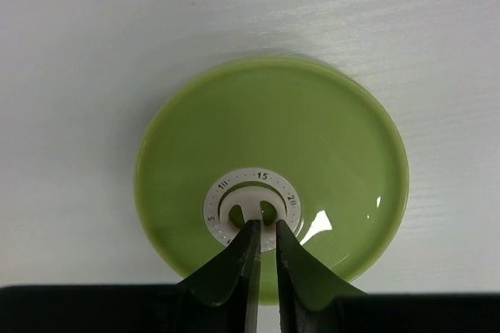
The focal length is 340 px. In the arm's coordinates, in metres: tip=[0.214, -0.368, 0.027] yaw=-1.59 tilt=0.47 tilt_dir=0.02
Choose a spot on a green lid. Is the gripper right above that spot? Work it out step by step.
Green lid: pixel (289, 117)
Spot straight below the gripper: (266, 226)
Gap right in the image ≈ 0.010 m
Gap up in the image ≈ 0.048 m
Image right, in the arm's axes = (cos(yaw), sin(yaw)) = (cos(-1.59), sin(-1.59)) = (-0.019, -1.000)
Image up, in the arm's axes = (-sin(yaw), cos(yaw)) = (1.000, -0.019)
Move = gap right · image right + gap up · image up = 0.010 · (-0.019, -1.000) + 0.048 · (1.000, -0.019) = (0.048, -0.011) m
Goal = tip + move = (0.214, -0.368) + (0.048, -0.011) = (0.262, -0.379) m
Distance to move = √(0.048² + (-0.011)²) = 0.049 m
Lined up (within 0.02 m)? 0.049 ≥ 0.02, so no
